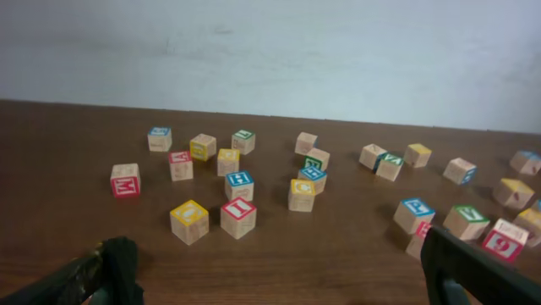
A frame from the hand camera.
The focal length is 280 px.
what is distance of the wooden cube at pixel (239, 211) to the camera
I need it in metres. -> It's 0.311 m away.
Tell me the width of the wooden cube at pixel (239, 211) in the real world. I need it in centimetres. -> 4.4 cm
